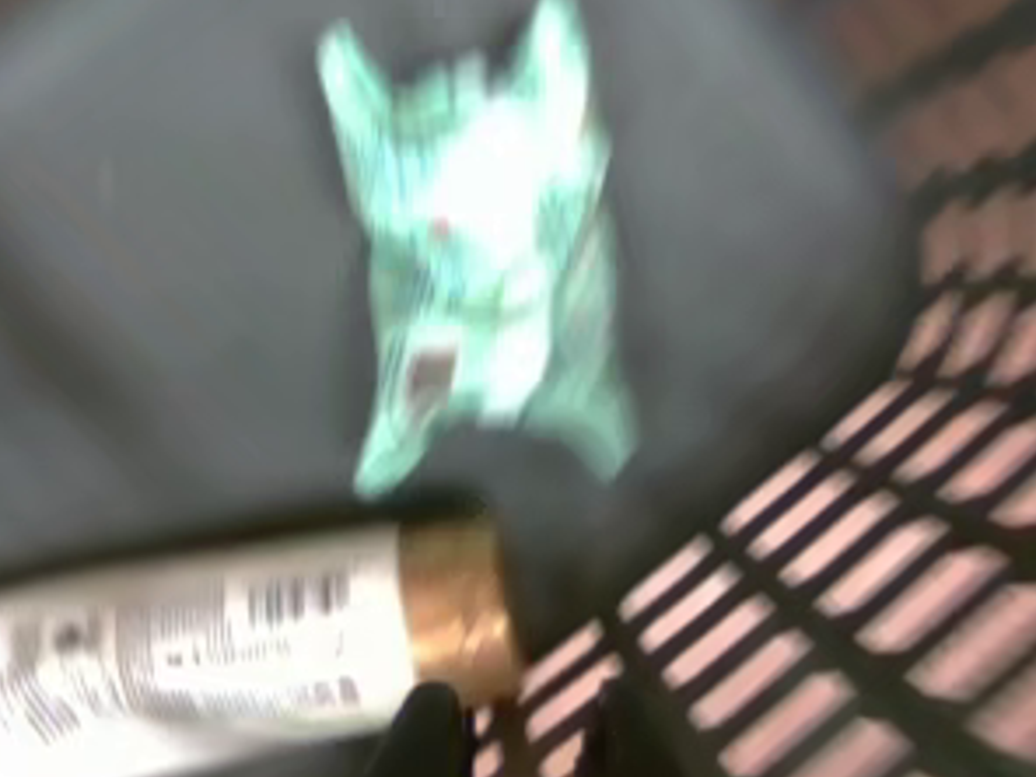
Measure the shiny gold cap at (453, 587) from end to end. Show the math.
True size ≈ 4.6 cm
Opposite edges: (441, 524), (476, 702)
Size in the image = √((476 - 441)² + (702 - 524)²) = 181 px
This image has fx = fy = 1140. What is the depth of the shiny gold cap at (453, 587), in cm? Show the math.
Distance from the camera = focal length × true size / size in the image = 1140 × 4.6 / 181 = 29.0 cm
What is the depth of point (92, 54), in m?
0.324
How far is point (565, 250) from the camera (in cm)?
29.9
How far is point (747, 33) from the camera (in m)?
0.334
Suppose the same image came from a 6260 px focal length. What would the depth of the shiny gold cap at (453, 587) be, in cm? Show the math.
Distance from the camera = focal length × true size / size in the image = 6260 × 4.6 / 181 = 159.1 cm
